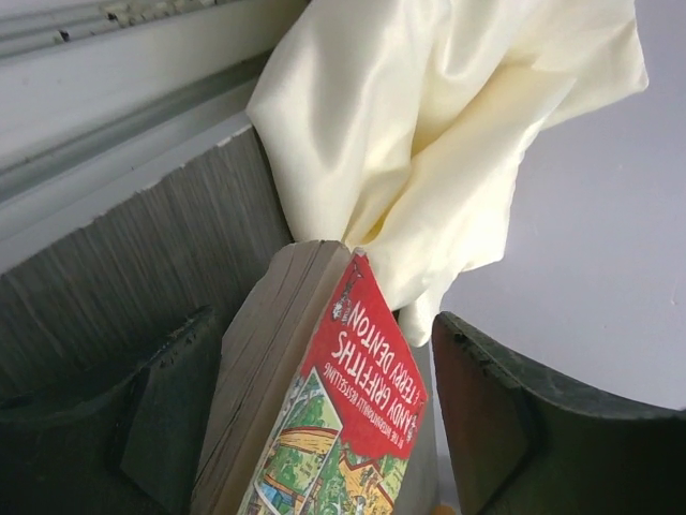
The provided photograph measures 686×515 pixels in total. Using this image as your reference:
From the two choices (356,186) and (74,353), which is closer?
(74,353)

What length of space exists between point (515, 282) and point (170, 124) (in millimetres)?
334

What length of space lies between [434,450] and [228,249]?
0.453 metres

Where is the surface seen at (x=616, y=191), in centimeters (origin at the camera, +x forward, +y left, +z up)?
(33.2, -19.5, 4.7)

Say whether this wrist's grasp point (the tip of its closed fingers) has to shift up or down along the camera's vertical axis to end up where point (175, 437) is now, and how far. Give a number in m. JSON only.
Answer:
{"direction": "down", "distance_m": 0.022}

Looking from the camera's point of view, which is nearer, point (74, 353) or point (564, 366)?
point (74, 353)

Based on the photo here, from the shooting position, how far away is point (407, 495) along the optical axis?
0.434m

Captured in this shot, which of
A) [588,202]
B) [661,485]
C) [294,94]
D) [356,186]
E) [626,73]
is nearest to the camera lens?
[661,485]

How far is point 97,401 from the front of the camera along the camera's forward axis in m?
0.072

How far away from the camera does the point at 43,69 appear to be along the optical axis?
0.117 metres

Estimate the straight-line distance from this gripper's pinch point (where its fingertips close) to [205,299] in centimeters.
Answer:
4.1

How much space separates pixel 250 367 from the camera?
0.129m

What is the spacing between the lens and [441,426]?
20.85 inches

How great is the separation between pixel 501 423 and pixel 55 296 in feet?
0.335

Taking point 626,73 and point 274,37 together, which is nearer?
point 274,37

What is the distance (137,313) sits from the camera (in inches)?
5.09

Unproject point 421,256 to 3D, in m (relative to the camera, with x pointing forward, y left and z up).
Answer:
(0.239, -0.040, 0.000)

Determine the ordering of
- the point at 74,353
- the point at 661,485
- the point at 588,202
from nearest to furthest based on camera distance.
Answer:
the point at 661,485 < the point at 74,353 < the point at 588,202

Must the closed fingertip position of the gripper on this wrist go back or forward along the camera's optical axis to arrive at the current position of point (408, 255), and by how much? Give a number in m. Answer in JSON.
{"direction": "forward", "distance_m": 0.084}

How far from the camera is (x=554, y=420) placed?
0.218 feet

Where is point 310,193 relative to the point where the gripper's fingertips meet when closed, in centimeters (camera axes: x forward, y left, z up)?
(3.4, 0.7, 4.4)

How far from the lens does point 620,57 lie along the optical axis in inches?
10.64

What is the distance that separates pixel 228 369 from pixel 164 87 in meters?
0.095

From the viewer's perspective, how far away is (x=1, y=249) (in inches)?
3.97

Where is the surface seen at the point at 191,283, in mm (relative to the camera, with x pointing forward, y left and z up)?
(148, 49, -8)

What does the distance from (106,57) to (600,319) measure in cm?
40.2

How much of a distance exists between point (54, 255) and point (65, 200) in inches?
0.75
